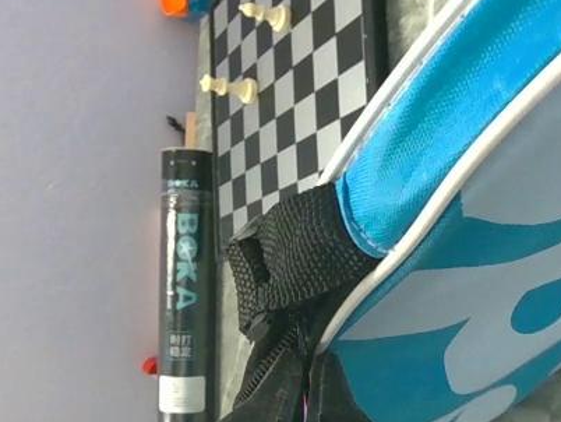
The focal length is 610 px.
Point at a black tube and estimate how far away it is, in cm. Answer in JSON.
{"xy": [189, 364], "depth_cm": 73.2}
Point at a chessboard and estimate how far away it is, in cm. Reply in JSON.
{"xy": [316, 66], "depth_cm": 52.4}
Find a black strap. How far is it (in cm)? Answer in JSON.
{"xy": [299, 263], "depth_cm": 13.5}
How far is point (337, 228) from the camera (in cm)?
13.4
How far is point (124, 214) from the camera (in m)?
0.837
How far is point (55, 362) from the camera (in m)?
0.808
